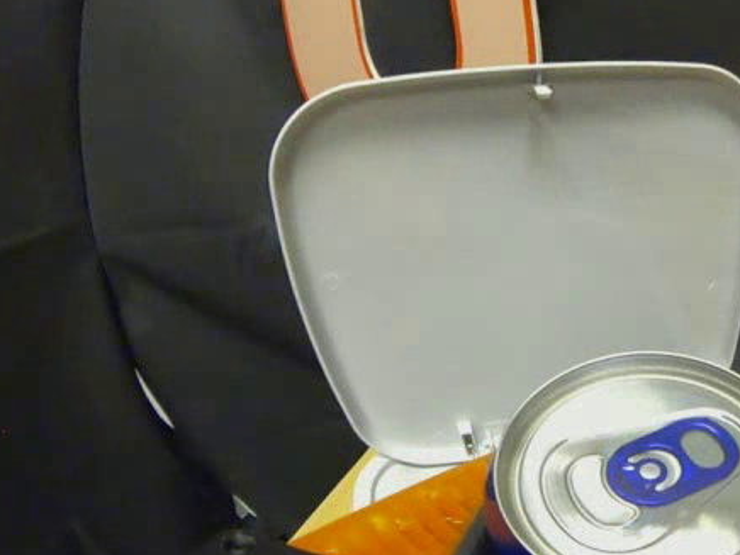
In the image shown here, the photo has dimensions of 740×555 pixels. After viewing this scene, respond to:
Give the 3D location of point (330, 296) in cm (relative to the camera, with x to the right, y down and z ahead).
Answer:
(-1.7, 0.9, 22.6)

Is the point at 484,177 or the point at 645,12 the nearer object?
the point at 484,177

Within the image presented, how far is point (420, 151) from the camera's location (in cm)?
19.7

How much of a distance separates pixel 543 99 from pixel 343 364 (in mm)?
151

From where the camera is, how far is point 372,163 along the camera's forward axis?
0.654 feet

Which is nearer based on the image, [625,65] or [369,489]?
[625,65]

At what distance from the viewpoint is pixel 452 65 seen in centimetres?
41.6

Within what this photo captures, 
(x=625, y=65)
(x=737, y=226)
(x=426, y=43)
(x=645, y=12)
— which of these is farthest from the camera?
(x=426, y=43)

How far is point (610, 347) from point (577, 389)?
0.481 feet

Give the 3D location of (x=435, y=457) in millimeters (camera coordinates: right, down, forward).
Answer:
(26, 103, 268)

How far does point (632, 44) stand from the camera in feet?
1.075

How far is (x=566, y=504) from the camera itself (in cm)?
10.0

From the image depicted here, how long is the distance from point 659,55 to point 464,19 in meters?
0.155

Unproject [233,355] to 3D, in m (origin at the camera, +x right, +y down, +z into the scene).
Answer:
(-0.196, 0.119, 0.735)

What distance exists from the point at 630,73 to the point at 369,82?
10.0cm

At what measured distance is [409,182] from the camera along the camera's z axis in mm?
203

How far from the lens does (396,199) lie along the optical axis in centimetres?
20.7

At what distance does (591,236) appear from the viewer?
21.5 cm

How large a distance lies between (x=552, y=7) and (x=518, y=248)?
0.253 meters

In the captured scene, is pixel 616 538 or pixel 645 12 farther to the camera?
pixel 645 12

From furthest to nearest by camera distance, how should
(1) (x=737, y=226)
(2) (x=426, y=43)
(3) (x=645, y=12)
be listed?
1. (2) (x=426, y=43)
2. (3) (x=645, y=12)
3. (1) (x=737, y=226)

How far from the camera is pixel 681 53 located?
1.022 ft

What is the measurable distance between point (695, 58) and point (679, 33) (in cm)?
2.5
